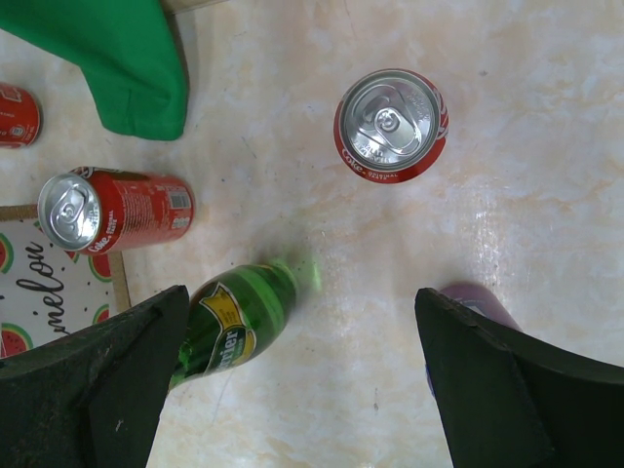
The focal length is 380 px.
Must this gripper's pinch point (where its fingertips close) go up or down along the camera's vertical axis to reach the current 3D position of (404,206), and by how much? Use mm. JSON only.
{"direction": "up", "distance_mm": 46}

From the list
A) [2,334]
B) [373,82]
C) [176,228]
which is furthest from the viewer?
[176,228]

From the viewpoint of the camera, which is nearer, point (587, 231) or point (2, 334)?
point (2, 334)

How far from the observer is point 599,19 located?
27.4 centimetres

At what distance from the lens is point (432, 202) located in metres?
0.313

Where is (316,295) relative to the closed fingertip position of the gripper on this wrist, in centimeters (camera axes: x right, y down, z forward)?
(0.8, 3.3, 19.6)

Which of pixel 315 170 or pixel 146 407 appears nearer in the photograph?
pixel 146 407

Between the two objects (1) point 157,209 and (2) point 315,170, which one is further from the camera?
(2) point 315,170

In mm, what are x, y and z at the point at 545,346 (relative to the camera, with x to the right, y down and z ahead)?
(53, 25, 85)

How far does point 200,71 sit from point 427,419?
0.374m

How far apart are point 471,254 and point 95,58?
35.6cm

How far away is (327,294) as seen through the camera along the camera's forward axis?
1.126 feet

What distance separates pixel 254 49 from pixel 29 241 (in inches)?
9.76

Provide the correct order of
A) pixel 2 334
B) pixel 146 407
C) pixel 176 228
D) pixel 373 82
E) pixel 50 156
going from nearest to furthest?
pixel 146 407, pixel 373 82, pixel 2 334, pixel 176 228, pixel 50 156

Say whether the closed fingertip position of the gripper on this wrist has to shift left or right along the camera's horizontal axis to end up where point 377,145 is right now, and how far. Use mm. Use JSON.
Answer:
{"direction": "right", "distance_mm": 40}

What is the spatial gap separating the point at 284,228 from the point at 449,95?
177mm

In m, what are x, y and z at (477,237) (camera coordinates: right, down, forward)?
(0.134, 0.000, 0.308)

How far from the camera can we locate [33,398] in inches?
2.57

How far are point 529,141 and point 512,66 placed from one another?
0.059 m

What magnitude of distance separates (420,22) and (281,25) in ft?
0.384

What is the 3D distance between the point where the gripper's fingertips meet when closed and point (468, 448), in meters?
0.075

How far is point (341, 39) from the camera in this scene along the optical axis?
0.318 metres

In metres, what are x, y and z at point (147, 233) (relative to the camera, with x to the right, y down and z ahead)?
(-0.130, -0.003, 0.302)

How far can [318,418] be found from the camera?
357 mm

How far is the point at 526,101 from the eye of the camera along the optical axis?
0.289 metres

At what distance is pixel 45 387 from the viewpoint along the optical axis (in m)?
0.068

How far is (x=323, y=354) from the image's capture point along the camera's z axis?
35.0 cm
